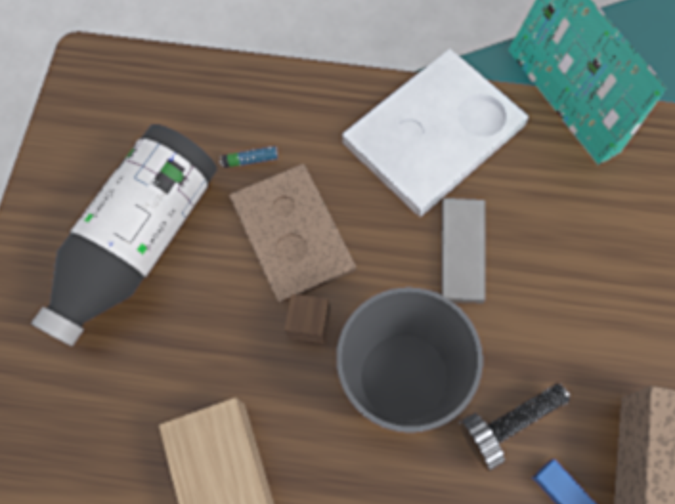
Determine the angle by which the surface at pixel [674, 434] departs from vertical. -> 90 deg
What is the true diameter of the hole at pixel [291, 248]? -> 1.0 inches
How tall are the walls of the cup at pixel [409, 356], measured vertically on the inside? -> 2.8 inches
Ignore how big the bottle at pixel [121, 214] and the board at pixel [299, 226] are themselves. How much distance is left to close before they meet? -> 0.7 inches
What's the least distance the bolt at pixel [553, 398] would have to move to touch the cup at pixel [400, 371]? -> 0.4 inches
